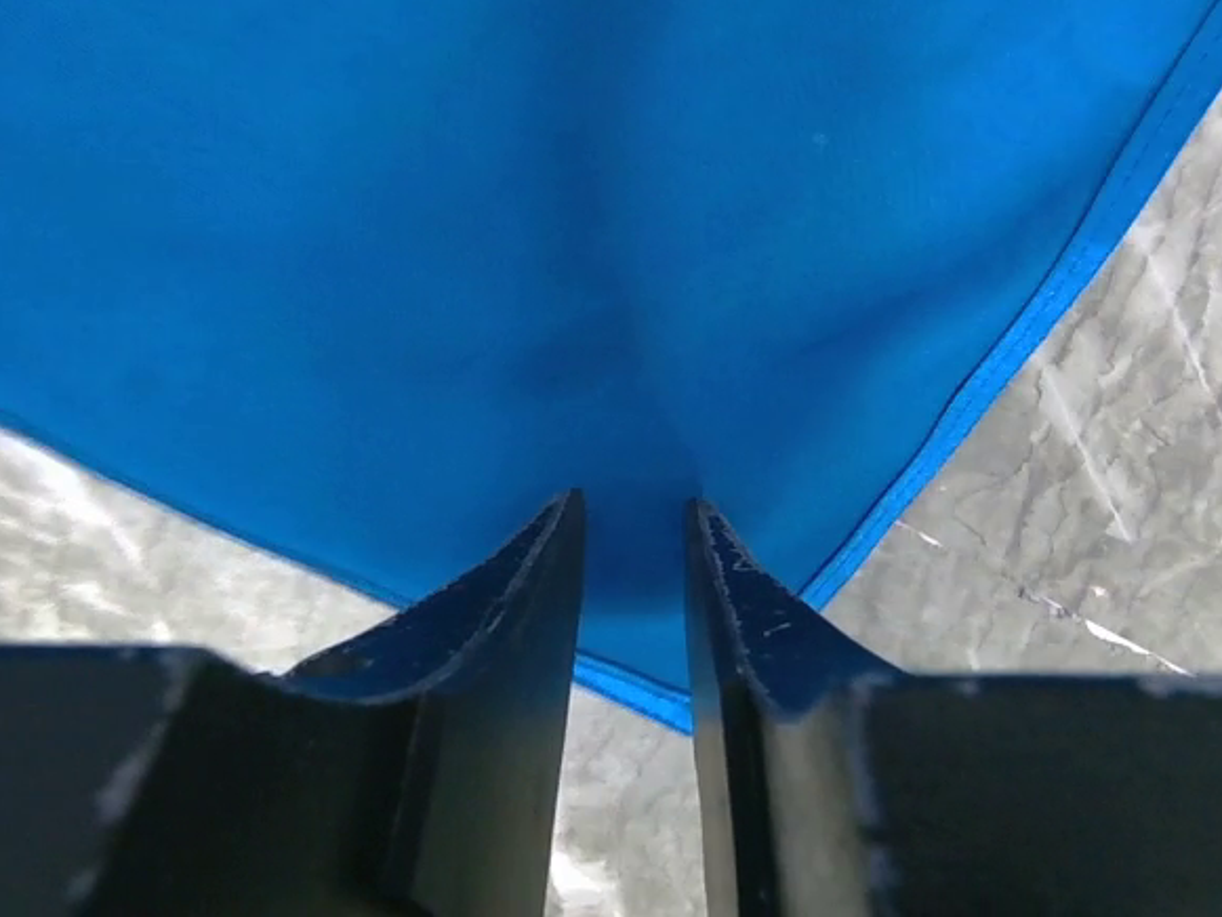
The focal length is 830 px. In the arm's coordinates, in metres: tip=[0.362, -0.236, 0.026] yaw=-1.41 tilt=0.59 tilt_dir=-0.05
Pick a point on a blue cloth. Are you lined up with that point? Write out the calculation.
Blue cloth: at (413, 221)
Spot straight below the gripper: (629, 495)
Error right in the picture ≈ -0.036 m
Error up in the picture ≈ 0.051 m
Picture right, in the arm's axes = (cos(yaw), sin(yaw)) = (cos(-1.41), sin(-1.41)) = (0.160, -0.987)
Picture up, in the arm's axes = (-sin(yaw), cos(yaw)) = (0.987, 0.160)
Move = error right × picture right + error up × picture up = -0.036 × (0.160, -0.987) + 0.051 × (0.987, 0.160) = (0.045, 0.044) m
Target = tip + move = (0.362, -0.236) + (0.045, 0.044) = (0.407, -0.192) m
Distance to move = √(0.045² + 0.044²) = 0.063 m
Lined up (within 0.02 m)? 0.063 ≥ 0.02, so no
